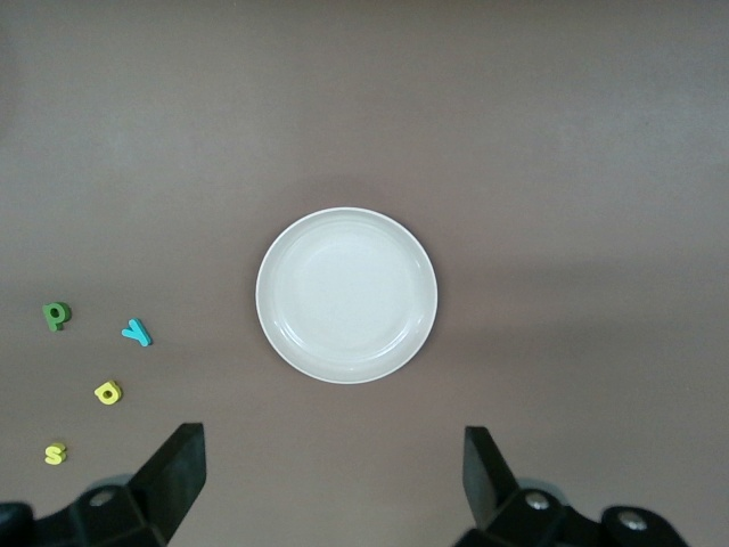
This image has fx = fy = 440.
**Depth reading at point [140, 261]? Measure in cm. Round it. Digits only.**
50

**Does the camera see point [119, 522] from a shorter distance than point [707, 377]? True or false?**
True.

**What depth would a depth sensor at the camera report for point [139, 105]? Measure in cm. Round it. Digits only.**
47

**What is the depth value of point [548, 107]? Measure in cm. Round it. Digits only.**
47

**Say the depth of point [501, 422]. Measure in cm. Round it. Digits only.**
53

